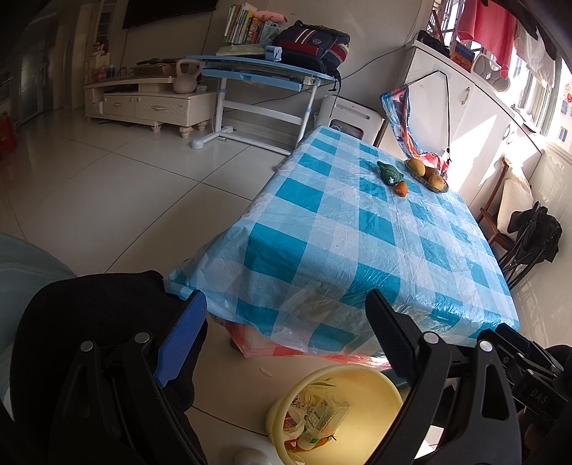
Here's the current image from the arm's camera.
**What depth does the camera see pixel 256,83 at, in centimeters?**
About 123.1 cm.

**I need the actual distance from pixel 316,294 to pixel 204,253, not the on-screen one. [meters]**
About 0.133 m.

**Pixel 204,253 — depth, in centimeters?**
The camera is 23.9 cm from pixel 204,253.

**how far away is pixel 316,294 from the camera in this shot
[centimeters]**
Estimated at 22.5 cm.

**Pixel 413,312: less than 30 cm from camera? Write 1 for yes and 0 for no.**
1

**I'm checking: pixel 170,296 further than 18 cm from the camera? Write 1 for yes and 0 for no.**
1

